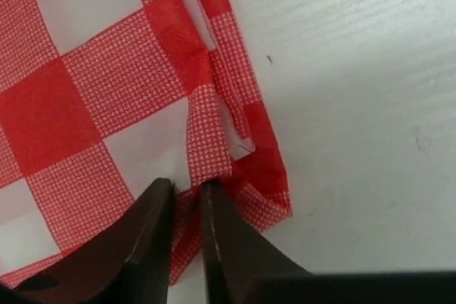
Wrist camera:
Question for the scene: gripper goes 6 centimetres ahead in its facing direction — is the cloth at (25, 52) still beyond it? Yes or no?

no

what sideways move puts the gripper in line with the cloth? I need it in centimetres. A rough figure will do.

The lateral move that lines the hand up with the cloth is 5 centimetres to the left.

